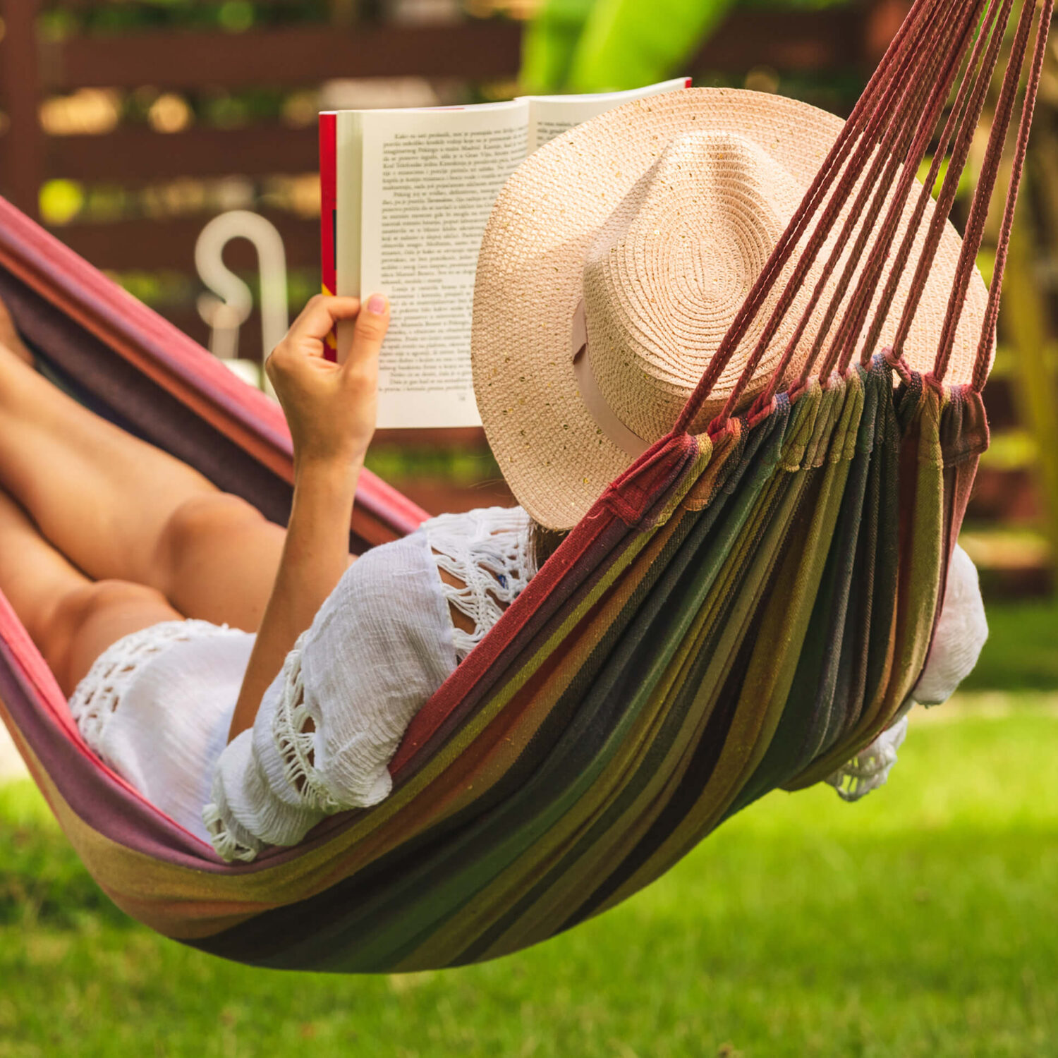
What is the Euclidean distance between the open book seen at (427, 230) and the hat brim seen at (556, 258)? No need to be exact.
Answer: 0.2 m
What is the Euclidean distance between the red book cover seen at (328, 209) and the hat crown seen at (680, 273)? No need to be exact.
Answer: 0.3 m
What is the Euclidean distance between the spot at pixel (513, 304) and the spot at pixel (972, 4)? No need to be exact.
Answer: 0.3 m
What is the Euclidean distance between the spot at pixel (700, 704) and the straw sun hat seen at (649, 283)? No need to be exact.
Answer: 0.3 m
The hat brim seen at (556, 258) — depth? No need to be exact.
Answer: 1.4 m
So how far away from us is the hat crown seen at (680, 273) in this picture? No need to be exact.
Answer: 1.3 m
Can you tell how far the open book seen at (427, 230) is from the camera? No need to be exact.
Answer: 1.5 m
The straw sun hat seen at (649, 283): more than 0.7 m from the lens or not? Return a boolean.
Answer: true
